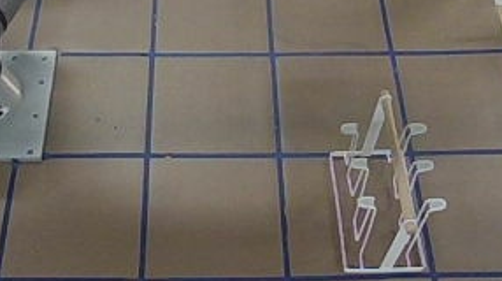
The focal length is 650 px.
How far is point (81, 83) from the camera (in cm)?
126.0
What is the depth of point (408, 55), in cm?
129.4
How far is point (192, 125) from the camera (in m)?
1.212
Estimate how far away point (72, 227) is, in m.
1.111
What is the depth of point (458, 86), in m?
1.252
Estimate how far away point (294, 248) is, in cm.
108.7
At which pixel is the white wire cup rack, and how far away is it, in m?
(381, 213), 1.107 m
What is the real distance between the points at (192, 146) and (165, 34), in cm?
27.8
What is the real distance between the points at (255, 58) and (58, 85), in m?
0.390
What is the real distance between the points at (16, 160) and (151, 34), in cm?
38.1
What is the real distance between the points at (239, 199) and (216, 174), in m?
0.062
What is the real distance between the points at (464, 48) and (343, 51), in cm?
24.4
